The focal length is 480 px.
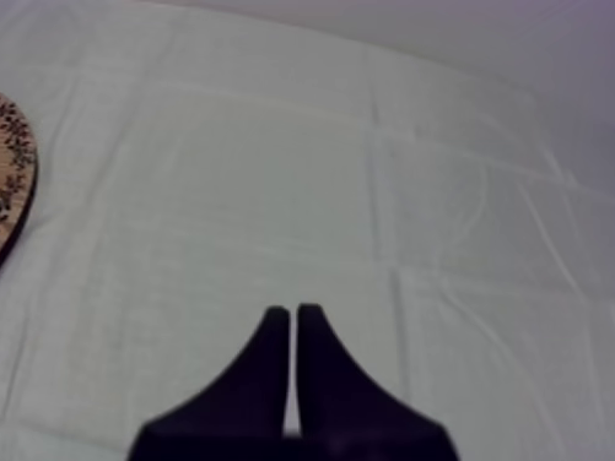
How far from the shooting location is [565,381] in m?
0.316

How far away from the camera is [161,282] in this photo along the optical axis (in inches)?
11.94

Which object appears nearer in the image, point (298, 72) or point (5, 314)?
point (5, 314)

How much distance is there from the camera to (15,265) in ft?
0.933

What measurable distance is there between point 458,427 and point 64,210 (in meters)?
0.317

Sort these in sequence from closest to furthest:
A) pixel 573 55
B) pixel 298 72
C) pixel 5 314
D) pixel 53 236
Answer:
pixel 5 314 → pixel 53 236 → pixel 298 72 → pixel 573 55

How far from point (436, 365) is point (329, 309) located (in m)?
0.082

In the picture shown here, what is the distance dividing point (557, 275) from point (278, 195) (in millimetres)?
263

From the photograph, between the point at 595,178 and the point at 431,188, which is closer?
the point at 431,188

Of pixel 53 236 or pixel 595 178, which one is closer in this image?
pixel 53 236

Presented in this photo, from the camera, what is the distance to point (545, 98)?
63.6cm

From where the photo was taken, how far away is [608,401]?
30.8 centimetres

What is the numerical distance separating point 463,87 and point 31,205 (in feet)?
1.705

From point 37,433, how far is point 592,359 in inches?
15.95

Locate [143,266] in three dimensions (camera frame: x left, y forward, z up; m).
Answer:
(0.111, 0.308, -0.024)

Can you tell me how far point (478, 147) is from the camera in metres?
0.501

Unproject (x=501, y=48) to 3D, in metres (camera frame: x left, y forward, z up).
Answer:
(-0.273, 0.600, 0.258)

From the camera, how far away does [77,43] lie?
474mm

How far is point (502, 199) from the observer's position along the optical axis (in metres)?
0.447

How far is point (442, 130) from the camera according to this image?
1.660 ft

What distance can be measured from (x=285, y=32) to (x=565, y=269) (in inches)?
17.10

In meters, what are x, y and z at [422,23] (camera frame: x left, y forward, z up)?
(-0.155, 0.588, 0.279)

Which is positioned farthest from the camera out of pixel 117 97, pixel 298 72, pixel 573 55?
pixel 573 55
